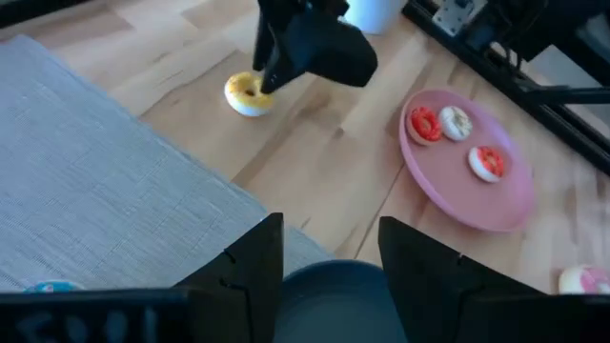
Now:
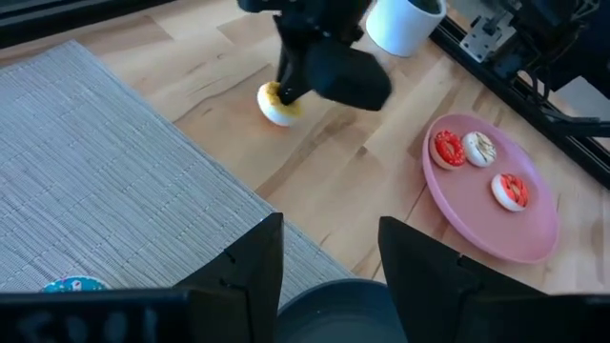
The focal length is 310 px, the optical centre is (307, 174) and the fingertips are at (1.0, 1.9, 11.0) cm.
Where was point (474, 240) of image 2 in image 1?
[453, 214]
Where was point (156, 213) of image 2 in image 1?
[129, 210]
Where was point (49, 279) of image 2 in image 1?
[19, 286]
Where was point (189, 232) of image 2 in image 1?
[165, 226]
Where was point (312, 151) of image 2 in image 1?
[287, 135]
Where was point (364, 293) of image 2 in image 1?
[351, 274]
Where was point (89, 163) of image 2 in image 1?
[52, 163]
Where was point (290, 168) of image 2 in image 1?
[266, 154]
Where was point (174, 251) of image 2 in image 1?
[151, 246]
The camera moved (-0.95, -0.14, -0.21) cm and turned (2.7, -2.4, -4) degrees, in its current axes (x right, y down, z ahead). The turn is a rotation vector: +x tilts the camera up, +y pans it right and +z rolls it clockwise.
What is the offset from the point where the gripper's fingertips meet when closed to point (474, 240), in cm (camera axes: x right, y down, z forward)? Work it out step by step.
In image 1: (453, 214)
Lens distortion: small
Without the rotation = (453, 214) rotated by (-2.7, 2.4, 4) degrees = (467, 241)
Shift in x = 467 - 474 = -7 px, too small to triangulate
Estimated depth ~ 31.5 cm
Right of the camera ~ 17.1 cm
Down from the camera ~ 6.8 cm
From the fingertips = (right, down, depth) - fingertips = (17.1, 6.8, 31.5) - (1.0, 1.9, 11.0) = (16.1, 4.9, 20.5) cm
Would closing now pinch that exact spot? no
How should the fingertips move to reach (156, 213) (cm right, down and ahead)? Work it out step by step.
In image 1: (129, 210)
Lens distortion: small, but the point shifts too little to triangulate reliably
Estimated depth ~ 23.2 cm
Right of the camera = (x - centre x) * depth / focal length = (156 - 307) * 23.2 / 310 = -11.3 cm
Down from the camera = (y - centre y) * depth / focal length = (213 - 174) * 23.2 / 310 = 2.9 cm
From the fingertips = (right, down, depth) - fingertips = (-11.3, 2.9, 23.2) - (1.0, 1.9, 11.0) = (-12.3, 1.0, 12.2) cm
Would closing now pinch that exact spot? no
